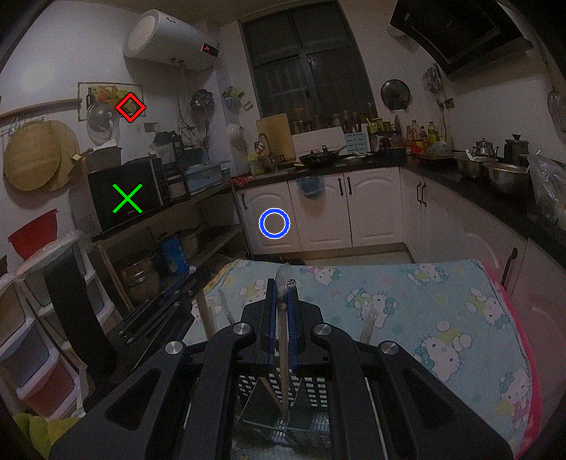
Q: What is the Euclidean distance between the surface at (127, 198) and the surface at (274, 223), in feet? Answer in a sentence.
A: From the surface at (127, 198) to the surface at (274, 223) it is 3.7 feet.
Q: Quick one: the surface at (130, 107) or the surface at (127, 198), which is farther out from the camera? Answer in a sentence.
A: As for the surface at (127, 198) and the surface at (130, 107), the farther away is the surface at (130, 107).
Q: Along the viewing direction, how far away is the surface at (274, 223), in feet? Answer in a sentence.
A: In this image, the depth of the surface at (274, 223) is roughly 5.7 feet.
